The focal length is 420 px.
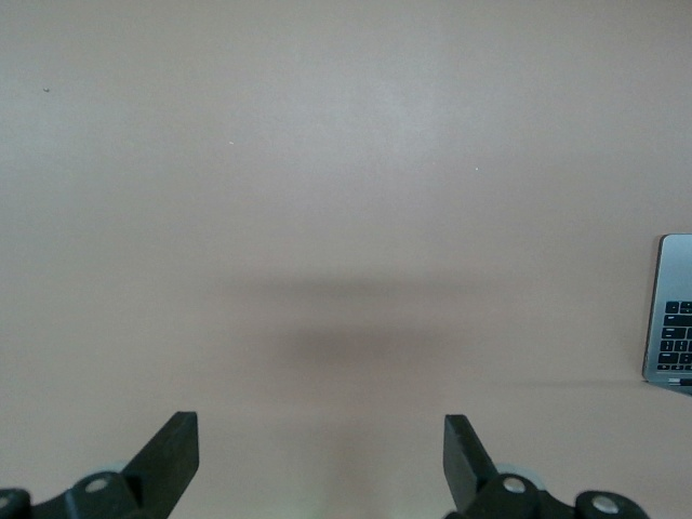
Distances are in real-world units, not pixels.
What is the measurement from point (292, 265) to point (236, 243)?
8.4cm

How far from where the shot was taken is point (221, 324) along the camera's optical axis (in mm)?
608

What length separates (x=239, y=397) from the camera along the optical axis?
2.055 ft

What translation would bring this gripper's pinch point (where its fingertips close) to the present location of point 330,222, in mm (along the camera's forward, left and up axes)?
(409, 16, 120)

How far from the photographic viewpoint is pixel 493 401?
0.609 meters

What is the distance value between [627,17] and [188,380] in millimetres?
762

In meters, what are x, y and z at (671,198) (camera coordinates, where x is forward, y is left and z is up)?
(0.548, -0.426, 0.087)

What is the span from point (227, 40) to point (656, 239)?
626mm

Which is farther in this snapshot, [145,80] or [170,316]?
[170,316]

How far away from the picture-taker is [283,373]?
0.616 metres

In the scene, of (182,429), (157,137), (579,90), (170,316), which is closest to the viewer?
(182,429)

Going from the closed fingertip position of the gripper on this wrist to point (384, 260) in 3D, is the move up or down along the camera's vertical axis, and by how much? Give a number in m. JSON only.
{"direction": "up", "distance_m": 0.068}

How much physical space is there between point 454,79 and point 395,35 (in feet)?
0.308

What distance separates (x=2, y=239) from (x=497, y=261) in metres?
0.705

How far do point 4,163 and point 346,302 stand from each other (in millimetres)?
515

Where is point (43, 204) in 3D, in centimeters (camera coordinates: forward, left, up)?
(58.8, 43.3, 8.4)

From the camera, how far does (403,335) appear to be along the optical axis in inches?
23.51

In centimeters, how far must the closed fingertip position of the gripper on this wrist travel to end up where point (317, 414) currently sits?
49.0

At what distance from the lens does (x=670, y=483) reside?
0.619 metres

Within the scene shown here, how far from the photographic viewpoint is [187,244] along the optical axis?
58.9cm

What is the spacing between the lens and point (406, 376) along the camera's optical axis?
608mm

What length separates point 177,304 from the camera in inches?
23.81

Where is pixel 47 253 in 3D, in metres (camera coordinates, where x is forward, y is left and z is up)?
(0.600, 0.437, 0.016)

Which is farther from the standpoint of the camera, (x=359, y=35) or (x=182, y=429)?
(x=359, y=35)

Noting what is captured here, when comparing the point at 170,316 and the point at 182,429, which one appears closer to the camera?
the point at 182,429

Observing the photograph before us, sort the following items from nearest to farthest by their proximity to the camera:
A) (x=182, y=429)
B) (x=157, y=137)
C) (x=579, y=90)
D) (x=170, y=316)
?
(x=182, y=429) → (x=579, y=90) → (x=157, y=137) → (x=170, y=316)

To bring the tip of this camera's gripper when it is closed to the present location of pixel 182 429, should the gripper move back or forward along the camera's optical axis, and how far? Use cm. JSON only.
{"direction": "back", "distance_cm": 2.8}
